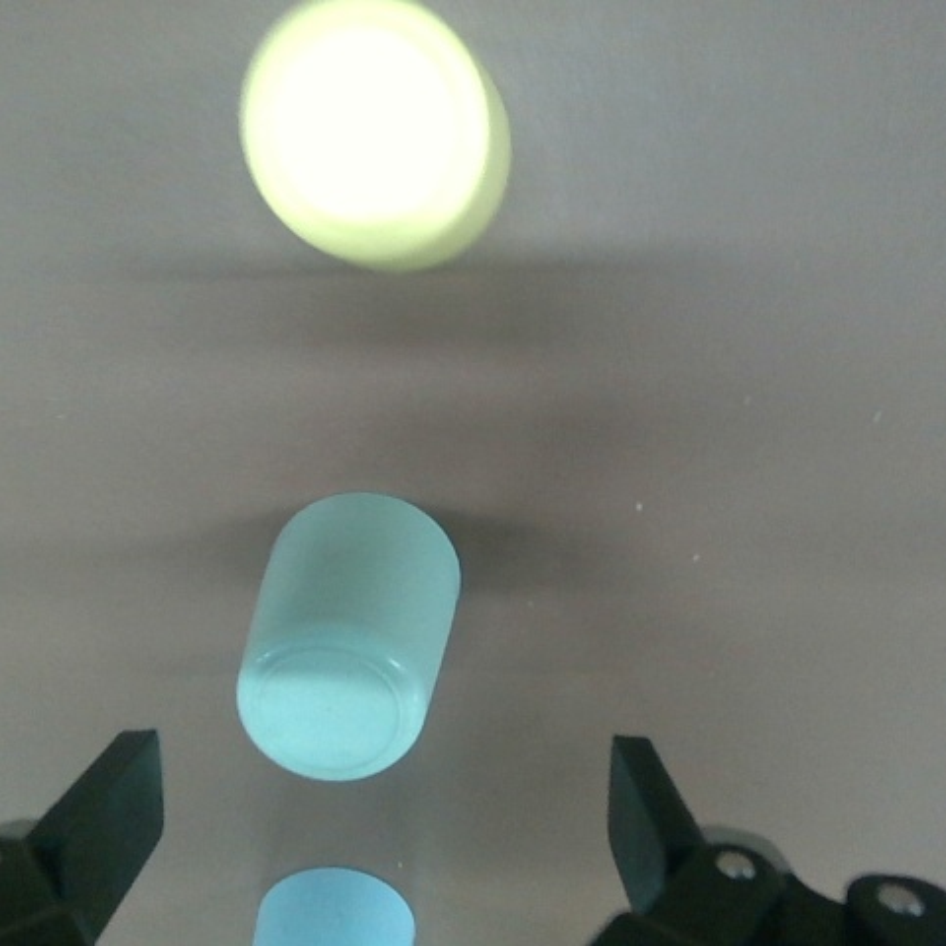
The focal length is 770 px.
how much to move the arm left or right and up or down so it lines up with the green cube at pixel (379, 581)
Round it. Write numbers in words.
Not in frame.
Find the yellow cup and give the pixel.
(373, 129)
